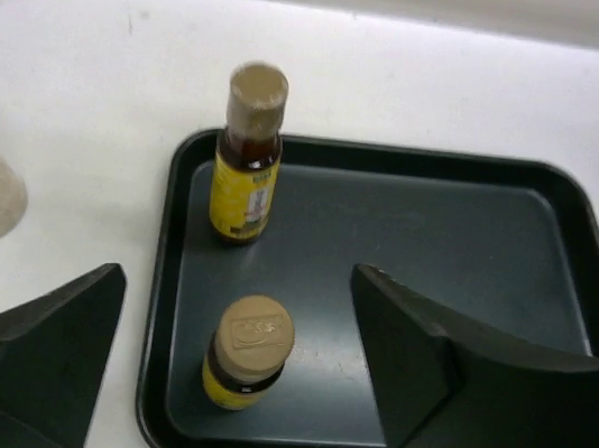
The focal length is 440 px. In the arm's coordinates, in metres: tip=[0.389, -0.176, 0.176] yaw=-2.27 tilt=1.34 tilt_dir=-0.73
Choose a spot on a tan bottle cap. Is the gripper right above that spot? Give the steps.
Tan bottle cap: at (256, 334)
Where the gripper would land: (213, 357)
Gap right in the image ~ 0.009 m
Gap up in the image ~ -0.017 m (as if seen from straight overhead; perspective puts the point's pixel above the landing spot)
Image right, in the arm's axes = (cos(yaw), sin(yaw)) = (cos(-2.27), sin(-2.27)) = (-0.644, -0.765)
Image up, in the arm's axes = (-sin(yaw), cos(yaw)) = (0.765, -0.644)
Move = gap right * image right + gap up * image up = 0.009 * (-0.644, -0.765) + (-0.017) * (0.765, -0.644) = (-0.019, 0.004) m
Goal = tip + move = (0.389, -0.176) + (-0.019, 0.004) = (0.370, -0.172) m
Length of the move = sqrt((-0.019)**2 + 0.004**2) = 0.019 m
Lined up (within 0.02 m)? 0.019 < 0.02, so yes
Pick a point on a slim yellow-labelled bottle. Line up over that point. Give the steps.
Slim yellow-labelled bottle: at (249, 149)
Where the gripper would land: (213, 357)
Gap right in the image ~ 0.010 m
Gap up in the image ~ 0.087 m
Image right, in the arm's axes = (cos(yaw), sin(yaw)) = (cos(-2.27), sin(-2.27)) = (-0.644, -0.765)
Image up, in the arm's axes = (-sin(yaw), cos(yaw)) = (0.765, -0.644)
Move = gap right * image right + gap up * image up = 0.010 * (-0.644, -0.765) + 0.087 * (0.765, -0.644) = (0.060, -0.064) m
Goal = tip + move = (0.389, -0.176) + (0.060, -0.064) = (0.449, -0.240) m
Length of the move = sqrt(0.060**2 + (-0.064)**2) = 0.088 m
Already lined up (within 0.02 m)? 0.088 >= 0.02, so no
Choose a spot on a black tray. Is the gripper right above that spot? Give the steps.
Black tray: at (494, 236)
Where the gripper would land: (213, 357)
Gap right in the image ~ 0.227 m
Gap up in the image ~ 0.100 m
Image right, in the arm's axes = (cos(yaw), sin(yaw)) = (cos(-2.27), sin(-2.27)) = (-0.644, -0.765)
Image up, in the arm's axes = (-sin(yaw), cos(yaw)) = (0.765, -0.644)
Move = gap right * image right + gap up * image up = 0.227 * (-0.644, -0.765) + 0.100 * (0.765, -0.644) = (-0.070, -0.238) m
Goal = tip + move = (0.389, -0.176) + (-0.070, -0.238) = (0.319, -0.414) m
Length of the move = sqrt((-0.070)**2 + (-0.238)**2) = 0.248 m
Lined up (within 0.02 m)? 0.248 >= 0.02, so no
